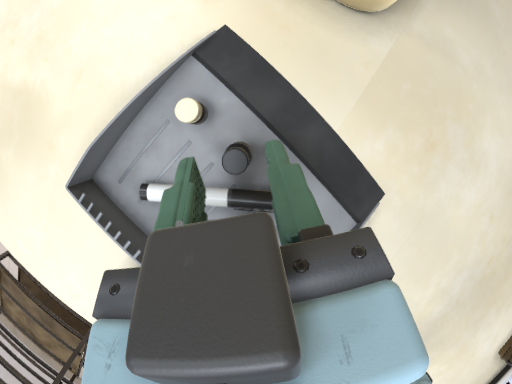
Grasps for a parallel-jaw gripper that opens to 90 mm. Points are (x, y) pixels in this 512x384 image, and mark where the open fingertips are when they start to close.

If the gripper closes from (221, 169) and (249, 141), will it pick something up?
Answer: Yes

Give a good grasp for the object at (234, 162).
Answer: [[215, 144], [260, 169]]

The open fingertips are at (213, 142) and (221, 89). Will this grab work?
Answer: No

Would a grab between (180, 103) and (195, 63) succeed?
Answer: No

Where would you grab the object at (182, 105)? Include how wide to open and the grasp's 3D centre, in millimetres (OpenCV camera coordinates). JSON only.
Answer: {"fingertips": [[188, 135], [204, 91]], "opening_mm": 42, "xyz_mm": [-53, -70, 209]}

